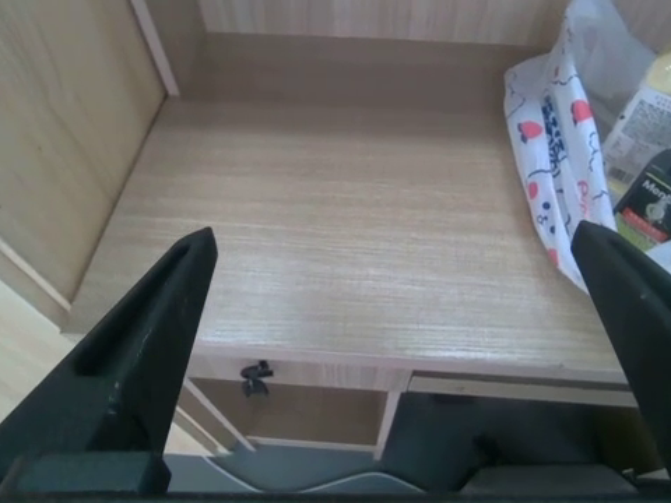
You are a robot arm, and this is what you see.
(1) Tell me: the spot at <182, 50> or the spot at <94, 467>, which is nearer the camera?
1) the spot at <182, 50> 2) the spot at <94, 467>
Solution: 2
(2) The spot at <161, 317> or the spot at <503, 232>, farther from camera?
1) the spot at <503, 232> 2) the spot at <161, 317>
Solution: 1
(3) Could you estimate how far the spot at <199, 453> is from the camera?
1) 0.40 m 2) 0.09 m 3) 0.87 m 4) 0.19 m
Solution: 3
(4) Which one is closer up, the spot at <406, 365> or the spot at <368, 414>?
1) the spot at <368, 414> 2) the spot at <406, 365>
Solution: 2
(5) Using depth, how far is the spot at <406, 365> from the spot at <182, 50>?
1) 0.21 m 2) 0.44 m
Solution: 2
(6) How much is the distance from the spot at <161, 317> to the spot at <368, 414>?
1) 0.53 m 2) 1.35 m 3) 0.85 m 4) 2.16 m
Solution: 3
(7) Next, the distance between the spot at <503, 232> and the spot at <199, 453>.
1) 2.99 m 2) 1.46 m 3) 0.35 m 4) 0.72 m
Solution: 4
